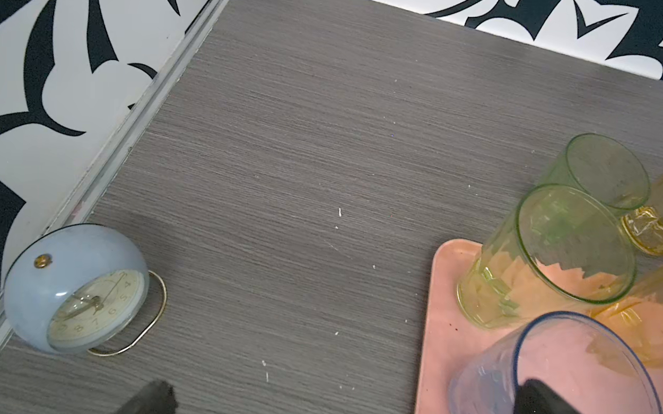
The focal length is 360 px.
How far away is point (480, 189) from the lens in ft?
1.413

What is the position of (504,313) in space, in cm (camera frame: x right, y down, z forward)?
(14.7, 8.4, 29.8)

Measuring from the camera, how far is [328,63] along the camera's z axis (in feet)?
1.684

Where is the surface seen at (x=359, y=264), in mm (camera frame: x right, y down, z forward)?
(30, 56, 372)

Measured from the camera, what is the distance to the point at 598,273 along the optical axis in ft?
0.823

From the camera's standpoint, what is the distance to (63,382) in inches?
11.91

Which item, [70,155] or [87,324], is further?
[70,155]

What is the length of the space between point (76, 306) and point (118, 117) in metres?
0.296

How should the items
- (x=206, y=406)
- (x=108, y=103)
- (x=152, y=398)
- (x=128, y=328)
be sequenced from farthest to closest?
(x=108, y=103) > (x=128, y=328) > (x=206, y=406) > (x=152, y=398)

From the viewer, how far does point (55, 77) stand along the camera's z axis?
0.375 meters

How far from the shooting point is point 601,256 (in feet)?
0.829

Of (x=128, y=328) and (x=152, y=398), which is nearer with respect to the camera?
(x=152, y=398)

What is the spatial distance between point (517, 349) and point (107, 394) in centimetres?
31.6

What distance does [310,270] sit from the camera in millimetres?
365

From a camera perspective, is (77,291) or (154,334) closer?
(77,291)

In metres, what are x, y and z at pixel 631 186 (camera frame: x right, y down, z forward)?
(0.294, -0.019, 0.340)

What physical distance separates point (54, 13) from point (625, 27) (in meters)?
0.768

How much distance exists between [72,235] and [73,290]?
38 millimetres

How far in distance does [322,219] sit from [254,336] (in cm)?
13.2

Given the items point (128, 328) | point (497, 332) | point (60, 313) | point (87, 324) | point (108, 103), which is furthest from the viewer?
point (108, 103)

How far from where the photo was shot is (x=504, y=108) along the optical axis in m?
0.501

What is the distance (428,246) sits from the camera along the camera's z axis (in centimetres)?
38.9

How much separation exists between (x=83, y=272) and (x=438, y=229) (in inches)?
12.97
